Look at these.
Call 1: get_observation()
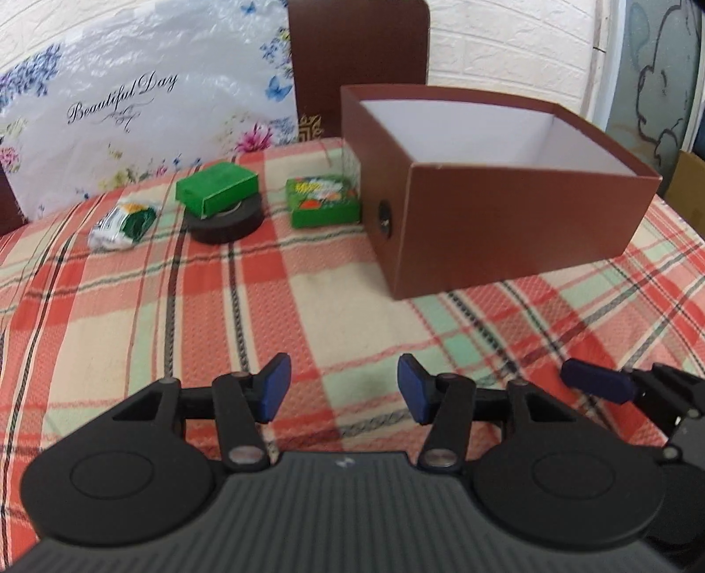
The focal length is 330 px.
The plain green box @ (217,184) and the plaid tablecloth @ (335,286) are one hundred forty-one millimetres apart.
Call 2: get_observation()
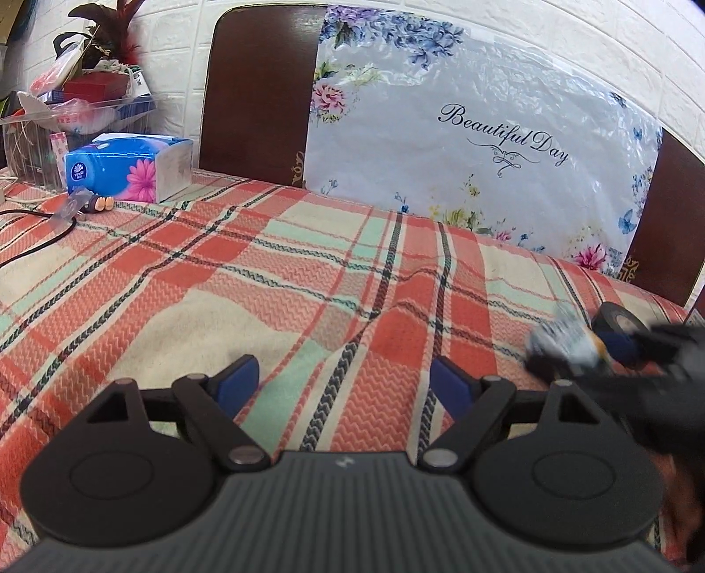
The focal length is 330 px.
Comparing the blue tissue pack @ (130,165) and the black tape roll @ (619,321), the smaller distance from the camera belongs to the black tape roll.
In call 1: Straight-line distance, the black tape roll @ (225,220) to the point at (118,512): two hundred forty-eight millimetres.
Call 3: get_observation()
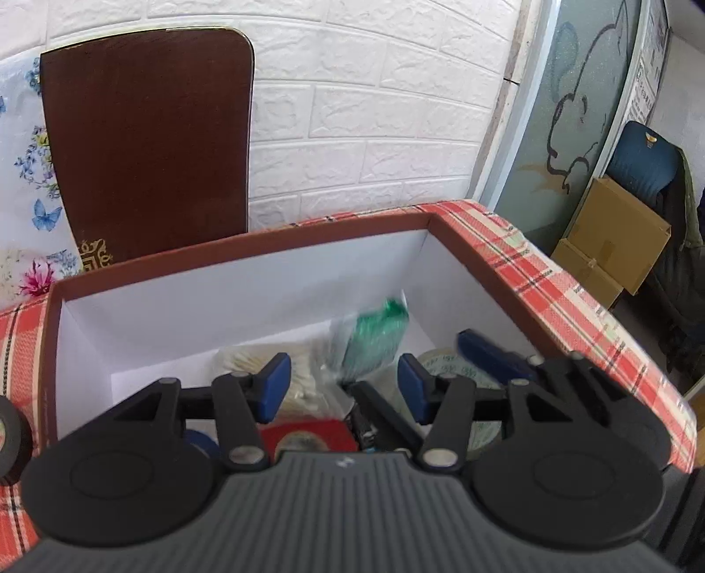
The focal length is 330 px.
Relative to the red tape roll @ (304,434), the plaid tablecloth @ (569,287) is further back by two hundred eighteen millimetres.
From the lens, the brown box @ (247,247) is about one hundred ninety-five millimetres away.
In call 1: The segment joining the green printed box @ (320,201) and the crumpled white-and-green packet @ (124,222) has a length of one hundred eighty-three millimetres.
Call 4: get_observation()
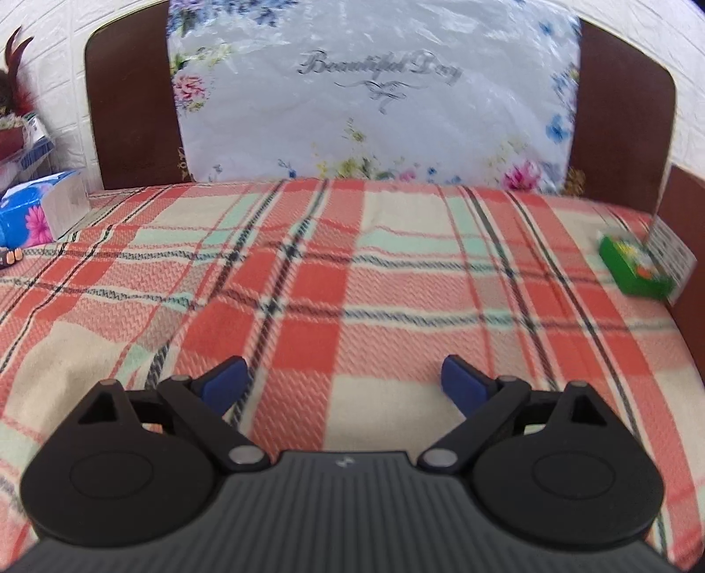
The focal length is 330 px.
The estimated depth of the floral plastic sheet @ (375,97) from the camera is three hundred millimetres.
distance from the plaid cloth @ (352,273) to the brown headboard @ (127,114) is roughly three hundred seventy-six millimetres
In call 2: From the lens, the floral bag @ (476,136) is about three hundred thirty millimetres away.
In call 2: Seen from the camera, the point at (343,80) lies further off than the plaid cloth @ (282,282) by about one hundred twenty-one millimetres.
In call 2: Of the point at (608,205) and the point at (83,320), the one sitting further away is the point at (608,205).
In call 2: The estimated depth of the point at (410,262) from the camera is two hundred fifty-nine millimetres.
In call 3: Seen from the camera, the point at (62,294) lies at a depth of one hundred forty millimetres.
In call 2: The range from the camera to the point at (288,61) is three hundred thirty-four millimetres.
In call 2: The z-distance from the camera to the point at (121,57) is three hundred forty-eight millimetres.
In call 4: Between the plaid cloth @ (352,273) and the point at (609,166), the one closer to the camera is the plaid cloth @ (352,273).
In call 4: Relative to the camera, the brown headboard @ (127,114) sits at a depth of three hundred seventeen millimetres.
